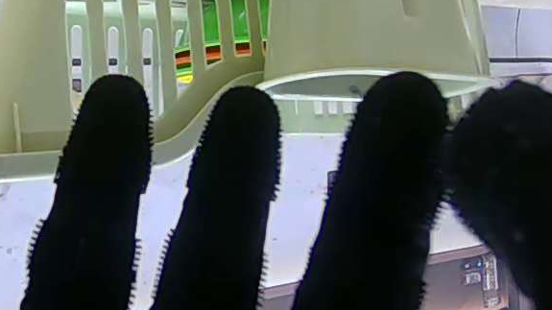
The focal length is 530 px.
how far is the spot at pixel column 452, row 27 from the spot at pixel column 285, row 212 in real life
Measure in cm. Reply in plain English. A string stretched from the spot at pixel column 285, row 212 to the spot at pixel column 452, row 27 would measure 50.5 cm.
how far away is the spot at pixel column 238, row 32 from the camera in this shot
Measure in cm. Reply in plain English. The range from the camera to the spot at pixel column 238, row 32 is 32.3 cm.
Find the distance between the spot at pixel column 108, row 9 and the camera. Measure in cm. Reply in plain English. From where the picture was taken, the spot at pixel column 108, row 9 is about 27.6 cm away.
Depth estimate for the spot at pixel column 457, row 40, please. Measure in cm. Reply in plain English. From the viewpoint of this photo, the spot at pixel column 457, row 40 is 31.3 cm away.
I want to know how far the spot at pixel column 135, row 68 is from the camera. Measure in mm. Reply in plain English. From the lens, the spot at pixel column 135, row 68 is about 282 mm away.
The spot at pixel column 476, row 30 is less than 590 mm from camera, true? yes
